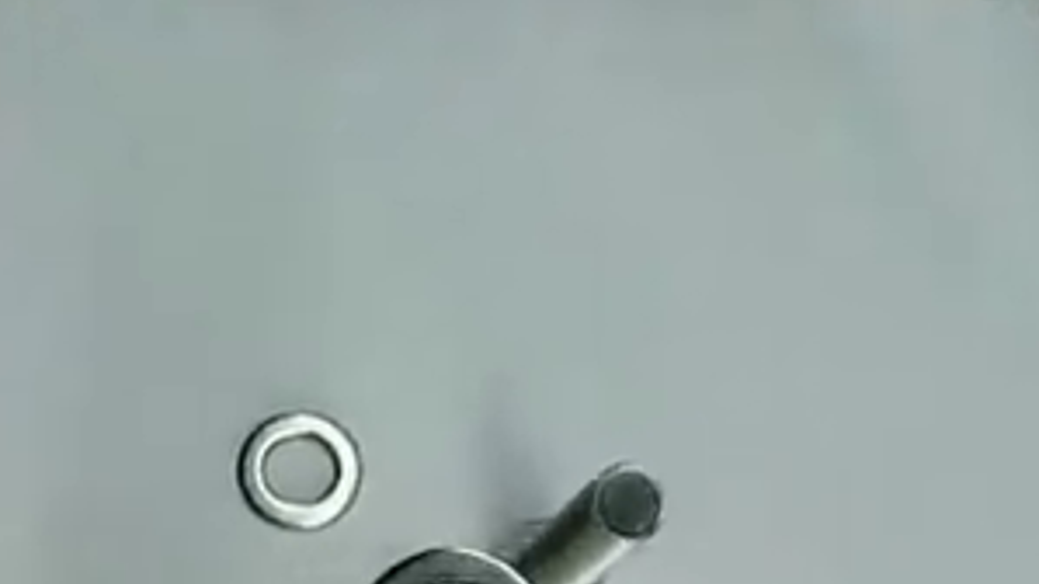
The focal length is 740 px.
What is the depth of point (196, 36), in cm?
32.3
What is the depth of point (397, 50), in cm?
33.3
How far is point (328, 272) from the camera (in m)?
0.256
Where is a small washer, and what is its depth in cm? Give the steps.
Position in the image: (300, 425)
Endpoints: (241, 471), (359, 471)
Span in pixels = 359 − 241 = 118 px
True span ≈ 3.5 cm
Distance = focal length × true span / span in pixels = 740 × 3.5 / 118 = 21.9 cm
